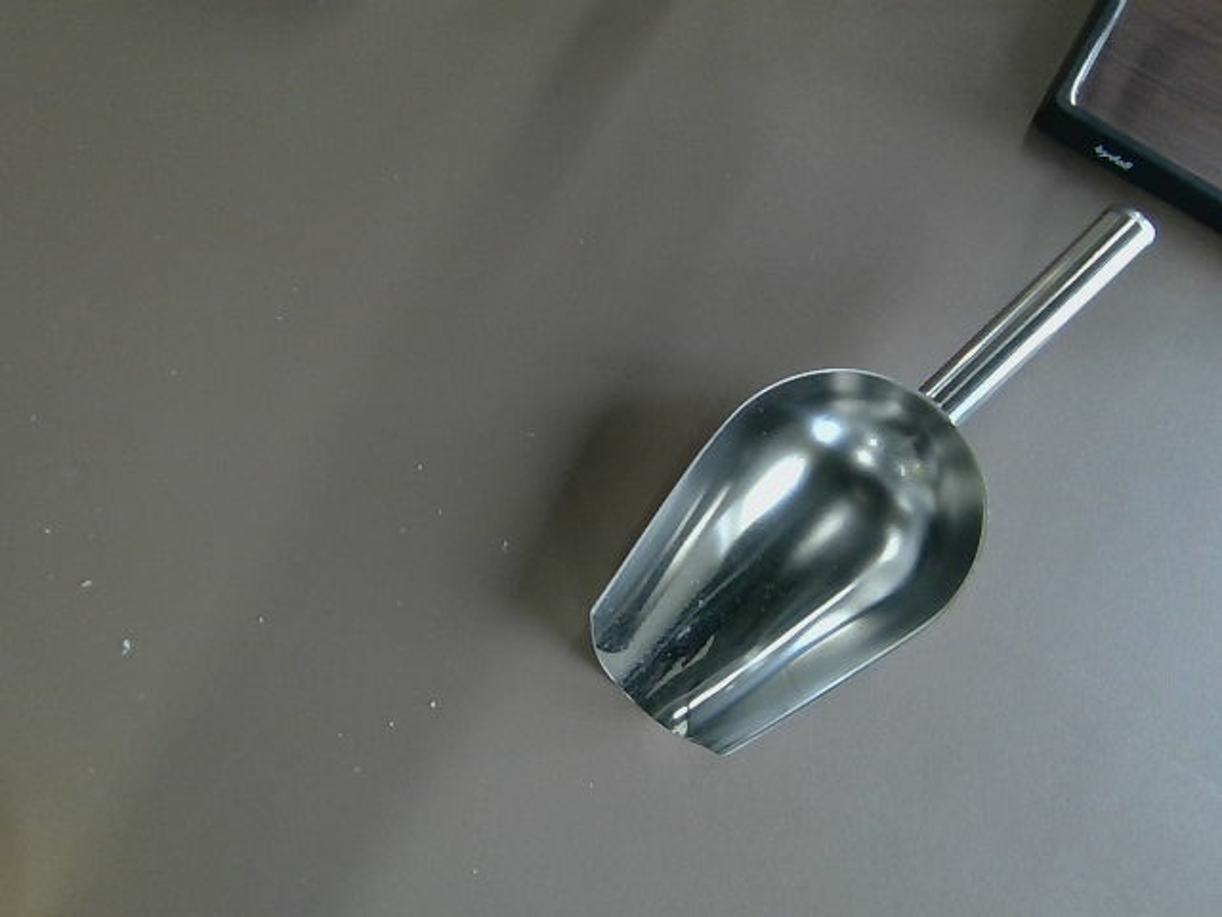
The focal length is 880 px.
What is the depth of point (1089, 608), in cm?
33.8
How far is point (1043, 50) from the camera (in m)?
0.36
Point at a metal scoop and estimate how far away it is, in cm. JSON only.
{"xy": [816, 533], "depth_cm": 31.8}
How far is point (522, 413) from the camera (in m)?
0.34
